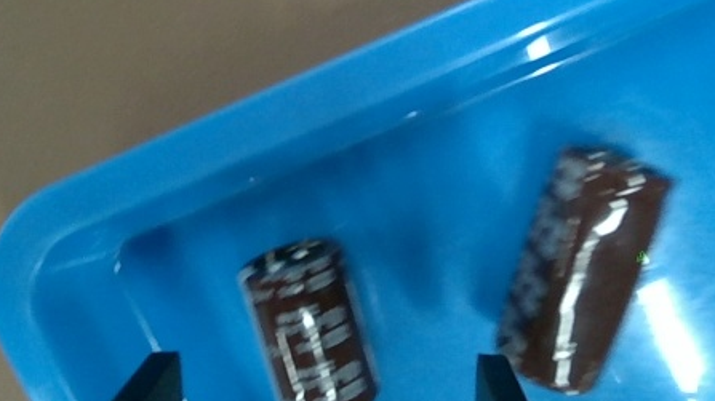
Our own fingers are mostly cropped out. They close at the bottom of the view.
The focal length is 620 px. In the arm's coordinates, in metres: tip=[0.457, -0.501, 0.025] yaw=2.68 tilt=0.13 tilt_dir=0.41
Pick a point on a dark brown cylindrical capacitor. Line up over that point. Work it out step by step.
Dark brown cylindrical capacitor: at (295, 285)
Going straight down, the gripper lands at: (328, 393)
Offset right in the image: about -0.008 m
Offset up in the image: about 0.030 m
Image right, in the arm's axes = (cos(yaw), sin(yaw)) = (cos(2.68), sin(2.68)) = (-0.895, 0.445)
Image up, in the arm's axes = (-sin(yaw), cos(yaw)) = (-0.445, -0.895)
Move = offset right * image right + offset up * image up = -0.008 * (-0.895, 0.445) + 0.030 * (-0.445, -0.895) = (-0.006, -0.030) m
Goal = tip + move = (0.457, -0.501) + (-0.006, -0.030) = (0.451, -0.531) m
Length of the move = sqrt((-0.006)^2 + (-0.030)^2) = 0.031 m
Lined up already (within 0.02 m)? 0.031 >= 0.02, so no
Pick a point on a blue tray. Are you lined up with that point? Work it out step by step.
Blue tray: at (701, 43)
Going straight down, the gripper lands at: (328, 393)
Offset right in the image: about 0.100 m
Offset up in the image: about 0.090 m
Image right, in the arm's axes = (cos(yaw), sin(yaw)) = (cos(2.68), sin(2.68)) = (-0.895, 0.445)
Image up, in the arm's axes = (-sin(yaw), cos(yaw)) = (-0.445, -0.895)
Move = offset right * image right + offset up * image up = 0.100 * (-0.895, 0.445) + 0.090 * (-0.445, -0.895) = (-0.130, -0.036) m
Goal = tip + move = (0.457, -0.501) + (-0.130, -0.036) = (0.327, -0.537) m
Length of the move = sqrt((-0.130)^2 + (-0.036)^2) = 0.135 m
Lined up (within 0.02 m)? 0.135 >= 0.02, so no
